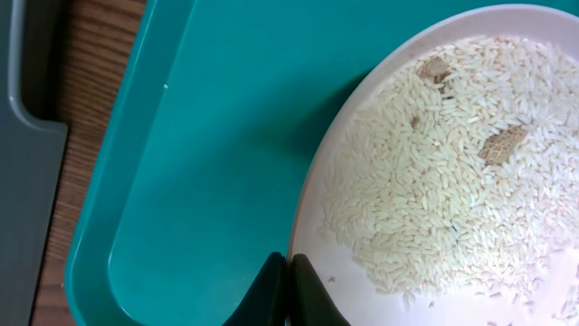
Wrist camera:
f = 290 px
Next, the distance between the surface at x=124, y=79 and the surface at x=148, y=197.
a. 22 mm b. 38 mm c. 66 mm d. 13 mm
c
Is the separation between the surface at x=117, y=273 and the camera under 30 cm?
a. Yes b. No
a
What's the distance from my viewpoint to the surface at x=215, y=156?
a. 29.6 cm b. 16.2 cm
b
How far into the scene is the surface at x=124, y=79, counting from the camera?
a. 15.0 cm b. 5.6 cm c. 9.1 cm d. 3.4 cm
a
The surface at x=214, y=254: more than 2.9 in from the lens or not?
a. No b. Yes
b
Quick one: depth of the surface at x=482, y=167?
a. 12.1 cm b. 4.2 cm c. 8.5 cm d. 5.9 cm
a
